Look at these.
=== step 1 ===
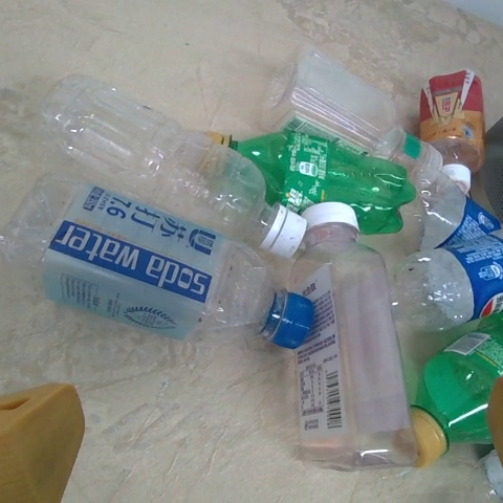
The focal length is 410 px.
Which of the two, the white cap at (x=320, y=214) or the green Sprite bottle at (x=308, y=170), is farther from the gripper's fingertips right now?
the green Sprite bottle
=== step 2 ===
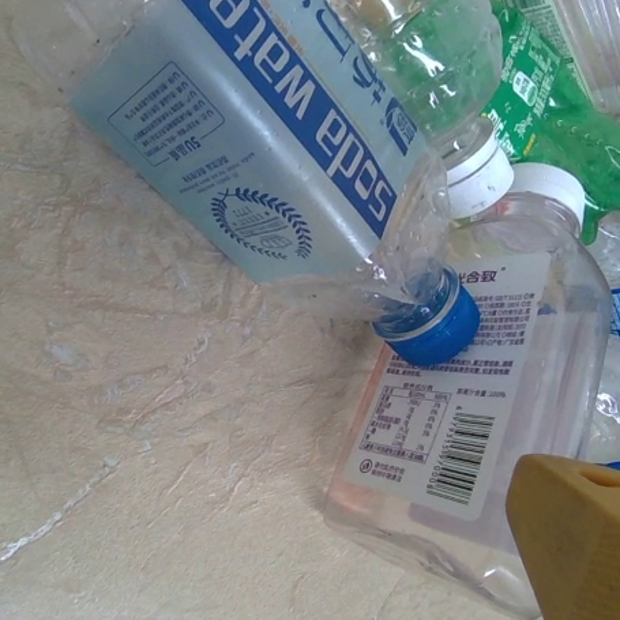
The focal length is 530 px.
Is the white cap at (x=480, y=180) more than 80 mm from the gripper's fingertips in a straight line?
yes
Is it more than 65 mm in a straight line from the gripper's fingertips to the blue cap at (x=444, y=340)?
yes
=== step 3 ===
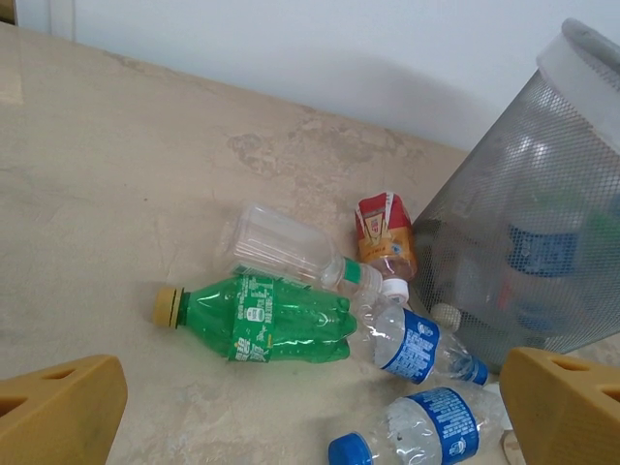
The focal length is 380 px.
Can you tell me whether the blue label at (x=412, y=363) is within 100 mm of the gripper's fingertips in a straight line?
no
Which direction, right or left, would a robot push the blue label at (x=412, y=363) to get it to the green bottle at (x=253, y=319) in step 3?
left
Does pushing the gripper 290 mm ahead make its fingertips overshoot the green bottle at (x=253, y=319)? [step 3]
yes
